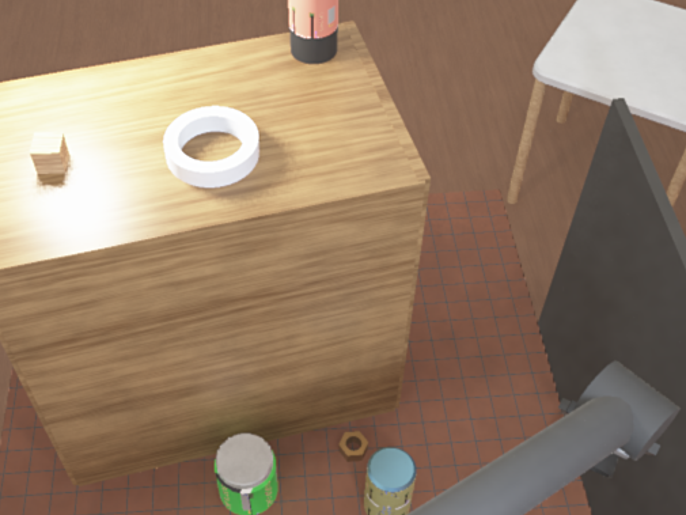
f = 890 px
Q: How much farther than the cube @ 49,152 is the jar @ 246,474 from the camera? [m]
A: 0.24
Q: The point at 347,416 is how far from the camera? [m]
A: 1.35
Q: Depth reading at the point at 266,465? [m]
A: 1.21
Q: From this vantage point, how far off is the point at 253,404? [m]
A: 1.25
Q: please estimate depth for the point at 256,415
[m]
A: 1.28
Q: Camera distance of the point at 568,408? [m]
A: 1.12
